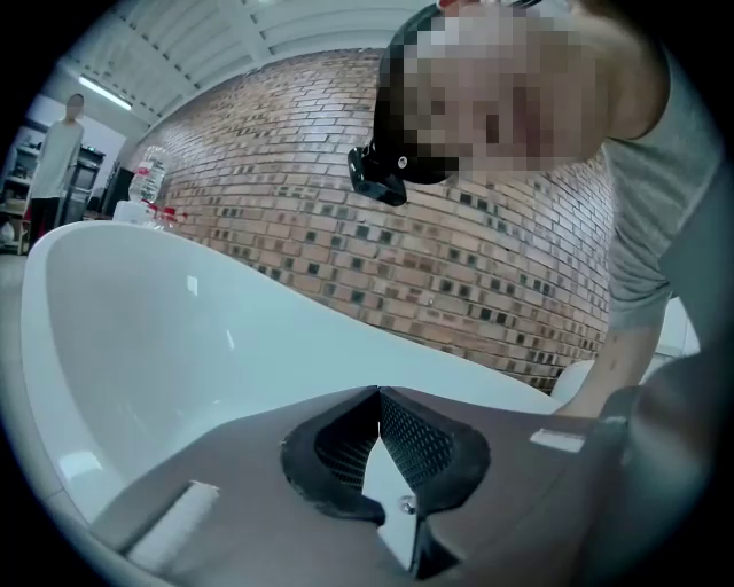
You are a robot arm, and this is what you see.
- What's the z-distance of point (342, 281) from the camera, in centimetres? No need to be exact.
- 63 centimetres
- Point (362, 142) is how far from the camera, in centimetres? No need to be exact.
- 60 centimetres
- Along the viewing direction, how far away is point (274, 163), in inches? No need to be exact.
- 25 inches
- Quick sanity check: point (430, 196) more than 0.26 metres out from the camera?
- yep
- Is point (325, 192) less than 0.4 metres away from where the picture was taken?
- nope
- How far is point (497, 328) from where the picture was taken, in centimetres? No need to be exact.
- 58 centimetres
